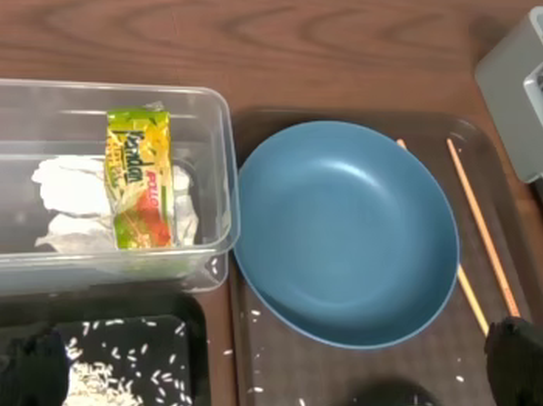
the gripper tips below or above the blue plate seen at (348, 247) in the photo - Below
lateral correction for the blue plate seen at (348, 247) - Right
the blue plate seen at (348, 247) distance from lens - 46.0 centimeters
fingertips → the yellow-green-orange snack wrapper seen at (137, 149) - 30.4 centimeters
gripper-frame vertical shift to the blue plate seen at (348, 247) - Down by 19.5 centimeters
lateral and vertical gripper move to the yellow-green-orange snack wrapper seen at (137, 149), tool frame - Left by 10.2 centimeters, down by 8.2 centimeters
